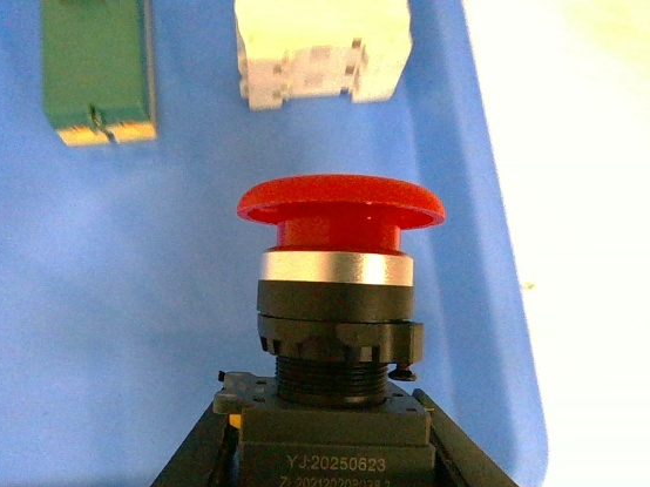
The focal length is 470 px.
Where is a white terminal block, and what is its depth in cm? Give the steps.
Position in the image: (302, 47)
Opposite edges: (238, 55), (408, 55)
Apparent size = 408 - 238 = 170 px
Physical size ≈ 7.7 cm
Depth = focal length * physical size / apparent size = 470 * 7.7 / 170 = 21.3 cm
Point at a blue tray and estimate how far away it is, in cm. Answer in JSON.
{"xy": [78, 282], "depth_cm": 20.8}
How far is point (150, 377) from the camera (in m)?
0.200
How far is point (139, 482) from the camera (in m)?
0.190
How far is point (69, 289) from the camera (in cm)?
20.7
